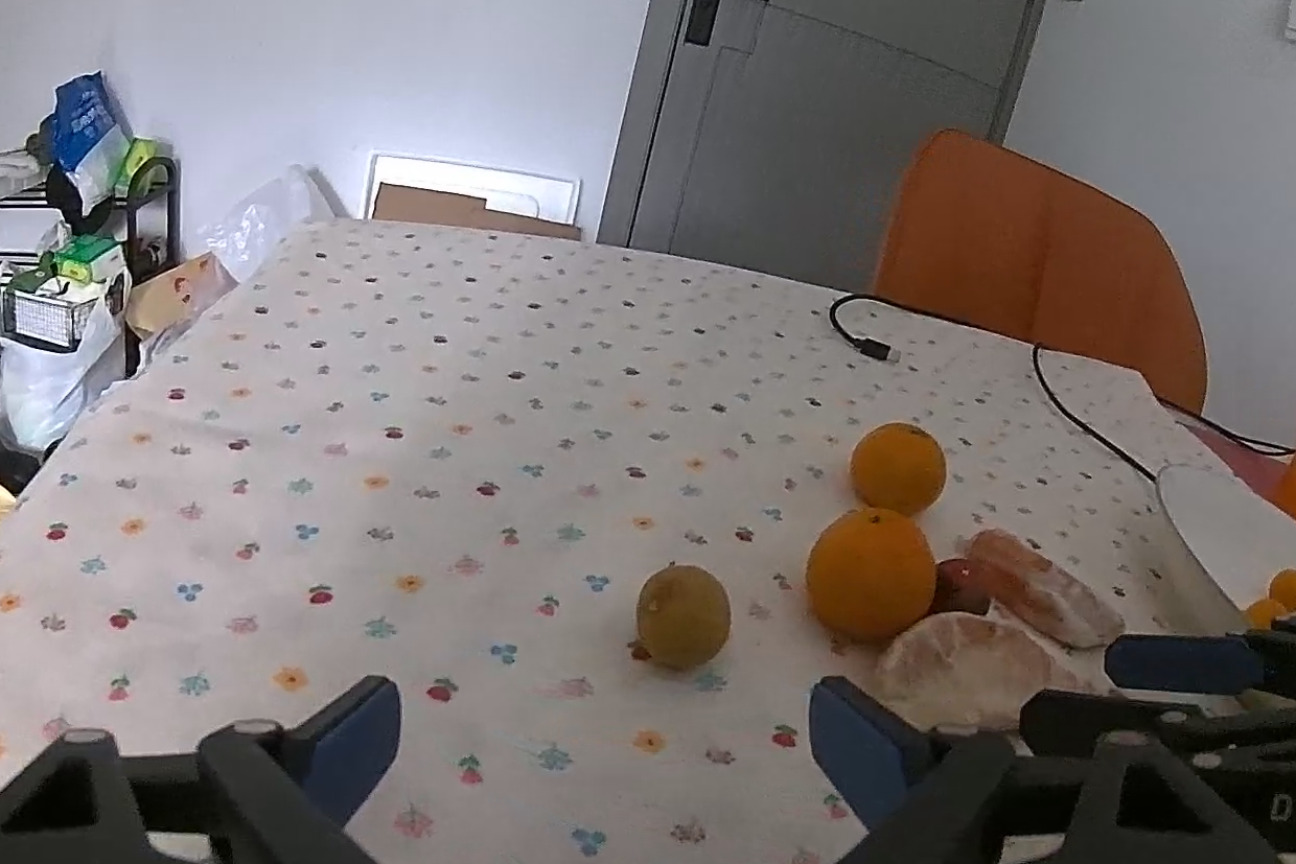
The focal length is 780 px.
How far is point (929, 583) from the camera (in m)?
0.228
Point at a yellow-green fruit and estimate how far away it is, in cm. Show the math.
Location: (684, 616)
Endpoints: (683, 564), (683, 671)
Size in the image = 671 − 564 = 107 px
Actual size ≈ 2.8 cm
Distance = focal length × actual size ÷ size in the image = 780 × 2.8 ÷ 107 = 20.4 cm
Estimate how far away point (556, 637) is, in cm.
21.0
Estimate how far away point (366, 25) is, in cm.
136.6
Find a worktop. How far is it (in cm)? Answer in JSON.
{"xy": [410, 454], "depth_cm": 26.4}
